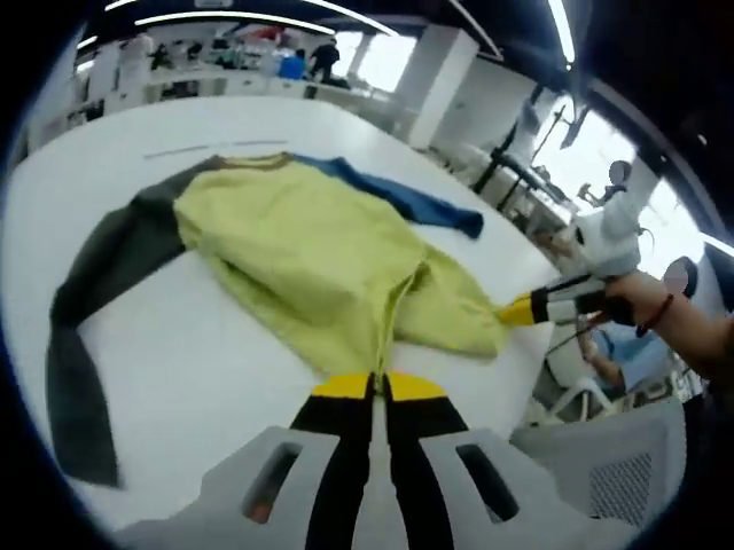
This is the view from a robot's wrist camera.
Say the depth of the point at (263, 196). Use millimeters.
~253 mm.

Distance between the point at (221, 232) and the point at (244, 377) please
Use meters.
~0.125 m.

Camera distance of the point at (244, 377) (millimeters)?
~130 mm.

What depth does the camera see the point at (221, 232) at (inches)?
~7.1 in.

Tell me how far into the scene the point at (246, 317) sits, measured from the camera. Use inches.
~6.2 in.

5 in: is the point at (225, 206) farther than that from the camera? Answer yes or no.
Yes.

